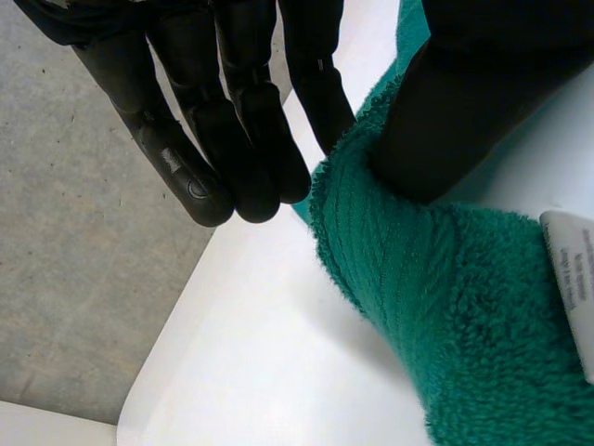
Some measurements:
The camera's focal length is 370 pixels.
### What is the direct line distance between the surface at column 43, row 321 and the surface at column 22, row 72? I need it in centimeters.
33.8

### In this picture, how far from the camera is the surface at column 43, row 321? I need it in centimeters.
51.5

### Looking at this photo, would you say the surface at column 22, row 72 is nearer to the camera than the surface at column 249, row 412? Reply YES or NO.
NO

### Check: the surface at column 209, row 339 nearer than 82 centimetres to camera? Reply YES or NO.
YES

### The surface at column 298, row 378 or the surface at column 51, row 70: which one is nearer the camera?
surface at column 298, row 378

